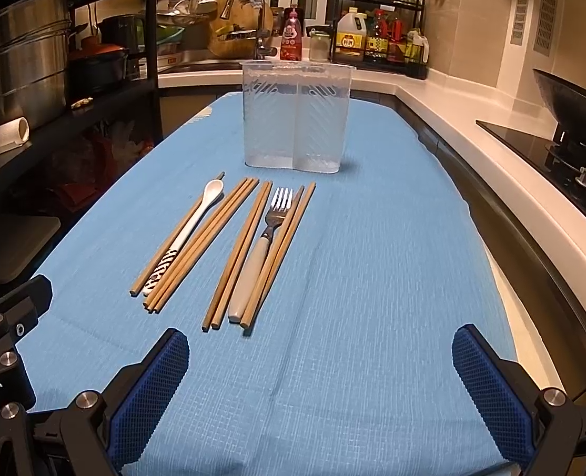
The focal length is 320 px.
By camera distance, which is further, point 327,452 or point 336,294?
point 336,294

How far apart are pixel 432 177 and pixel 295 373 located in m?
0.389

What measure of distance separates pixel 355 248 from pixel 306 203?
9.4 cm

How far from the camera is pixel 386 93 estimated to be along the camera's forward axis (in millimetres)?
950

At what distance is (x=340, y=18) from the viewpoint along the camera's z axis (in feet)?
3.868

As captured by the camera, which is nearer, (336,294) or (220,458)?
(220,458)

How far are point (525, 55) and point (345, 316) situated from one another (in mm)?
1148

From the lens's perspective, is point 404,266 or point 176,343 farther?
point 404,266

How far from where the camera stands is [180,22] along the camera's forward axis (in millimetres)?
1122

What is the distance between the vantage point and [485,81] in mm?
968

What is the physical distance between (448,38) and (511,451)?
1312mm

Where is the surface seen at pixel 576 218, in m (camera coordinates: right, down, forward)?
(0.354, -0.026, 0.289)

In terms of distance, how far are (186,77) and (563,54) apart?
1.323m

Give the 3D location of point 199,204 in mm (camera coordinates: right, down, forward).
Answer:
(-112, -40, 375)

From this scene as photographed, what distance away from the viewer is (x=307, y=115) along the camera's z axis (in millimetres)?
422

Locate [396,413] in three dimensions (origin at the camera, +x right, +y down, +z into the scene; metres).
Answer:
(0.065, 0.114, 0.179)

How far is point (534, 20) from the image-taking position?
0.675 metres

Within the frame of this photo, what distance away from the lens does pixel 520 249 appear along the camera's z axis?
0.354 meters

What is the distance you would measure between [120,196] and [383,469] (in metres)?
0.422

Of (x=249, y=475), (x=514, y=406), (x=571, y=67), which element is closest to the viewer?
(x=514, y=406)

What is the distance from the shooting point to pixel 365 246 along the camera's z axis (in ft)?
1.052

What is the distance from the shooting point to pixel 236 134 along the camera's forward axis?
587mm

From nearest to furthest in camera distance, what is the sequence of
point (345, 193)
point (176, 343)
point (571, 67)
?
point (176, 343)
point (345, 193)
point (571, 67)
